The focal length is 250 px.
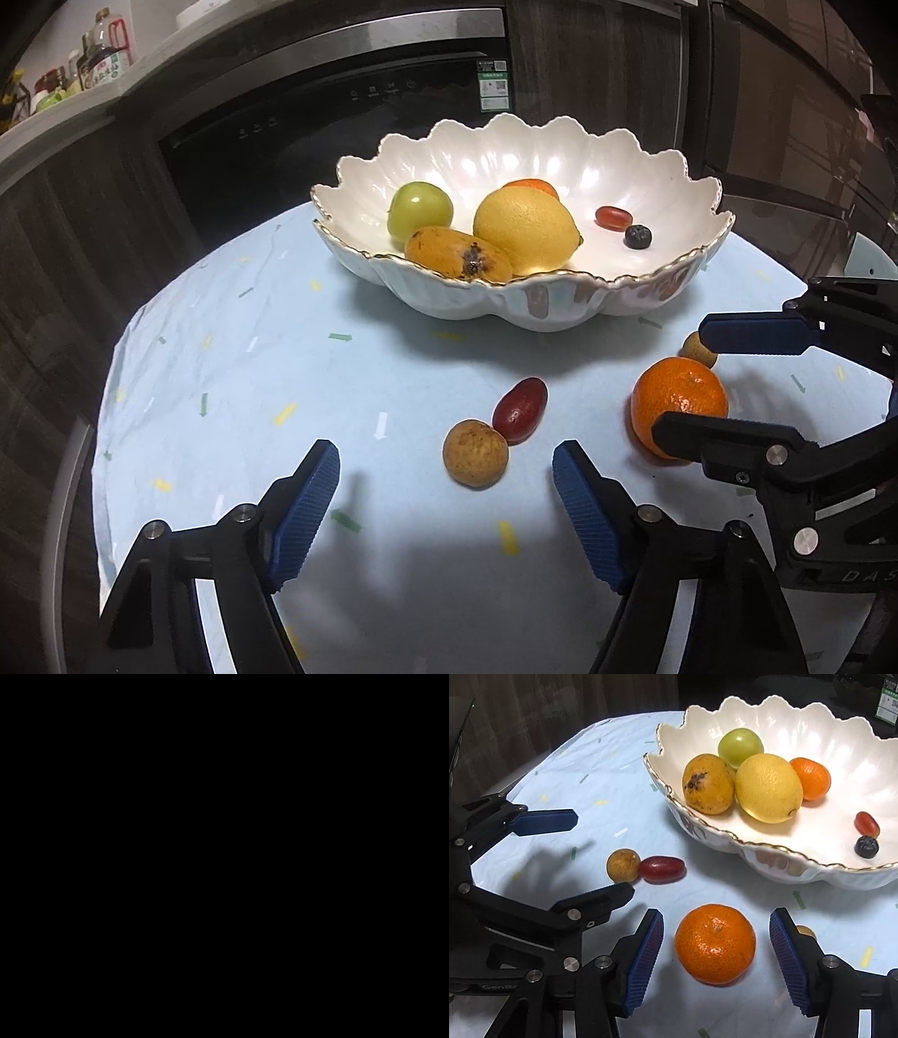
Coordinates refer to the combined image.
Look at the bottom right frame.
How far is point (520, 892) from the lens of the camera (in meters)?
0.193

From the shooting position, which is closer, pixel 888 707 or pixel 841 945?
pixel 841 945

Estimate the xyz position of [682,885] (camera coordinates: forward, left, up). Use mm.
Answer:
(181, -7, -22)

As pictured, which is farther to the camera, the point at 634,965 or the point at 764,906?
the point at 764,906

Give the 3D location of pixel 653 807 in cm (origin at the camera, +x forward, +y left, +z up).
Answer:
(24.2, 2.0, 4.8)

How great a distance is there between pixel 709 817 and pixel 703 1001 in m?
0.135

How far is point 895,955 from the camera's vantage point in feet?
0.360

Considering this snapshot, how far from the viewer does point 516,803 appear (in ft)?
0.929

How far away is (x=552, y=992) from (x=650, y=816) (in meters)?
0.185

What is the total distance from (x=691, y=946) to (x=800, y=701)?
52.6cm

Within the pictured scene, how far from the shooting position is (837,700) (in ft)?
1.091

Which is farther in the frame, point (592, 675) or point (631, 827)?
point (592, 675)

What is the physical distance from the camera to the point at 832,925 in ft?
0.456

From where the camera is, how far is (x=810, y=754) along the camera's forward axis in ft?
0.837

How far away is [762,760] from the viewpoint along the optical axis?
0.173 m

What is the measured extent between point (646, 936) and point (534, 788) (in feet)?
0.966

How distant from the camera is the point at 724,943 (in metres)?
0.116
